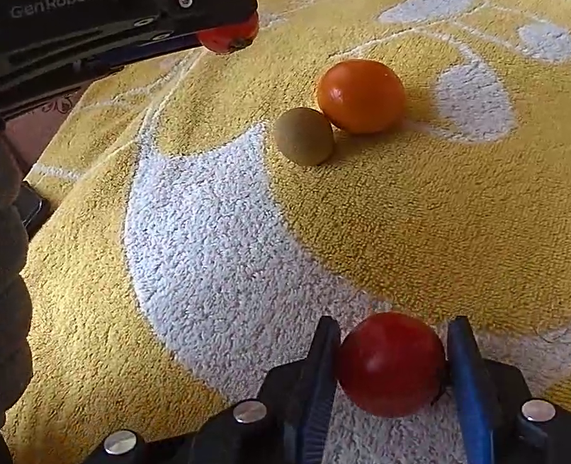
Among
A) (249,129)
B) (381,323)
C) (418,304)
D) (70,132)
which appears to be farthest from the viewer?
(70,132)

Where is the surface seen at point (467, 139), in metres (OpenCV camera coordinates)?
(0.078, -0.041, 0.174)

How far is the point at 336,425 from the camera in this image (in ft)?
0.416

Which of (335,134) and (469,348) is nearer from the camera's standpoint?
(469,348)

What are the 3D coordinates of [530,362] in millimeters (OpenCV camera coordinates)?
(72, 41, 112)

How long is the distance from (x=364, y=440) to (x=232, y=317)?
71 millimetres

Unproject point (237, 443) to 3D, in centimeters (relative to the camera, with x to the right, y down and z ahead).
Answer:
(-1.1, 3.9, 7.5)

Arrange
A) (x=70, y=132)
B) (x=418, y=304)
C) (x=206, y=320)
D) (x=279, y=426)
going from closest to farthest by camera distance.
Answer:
(x=279, y=426), (x=418, y=304), (x=206, y=320), (x=70, y=132)

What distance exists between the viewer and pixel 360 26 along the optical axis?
0.257 meters

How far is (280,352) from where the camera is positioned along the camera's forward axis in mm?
151

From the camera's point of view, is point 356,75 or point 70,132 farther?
point 70,132

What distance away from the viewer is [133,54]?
0.530ft

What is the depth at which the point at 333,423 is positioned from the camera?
0.127 metres

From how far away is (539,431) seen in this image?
0.064 meters

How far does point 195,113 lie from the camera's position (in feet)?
0.891

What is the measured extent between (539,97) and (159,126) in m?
0.228

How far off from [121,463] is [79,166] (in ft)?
0.938

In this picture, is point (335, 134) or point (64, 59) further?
point (335, 134)

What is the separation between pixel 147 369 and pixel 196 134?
0.483ft

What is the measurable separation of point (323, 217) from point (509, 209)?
0.075 m

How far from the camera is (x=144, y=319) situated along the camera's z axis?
18.7cm

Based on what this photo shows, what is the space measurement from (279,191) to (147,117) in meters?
0.142

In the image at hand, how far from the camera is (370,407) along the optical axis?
11.0cm
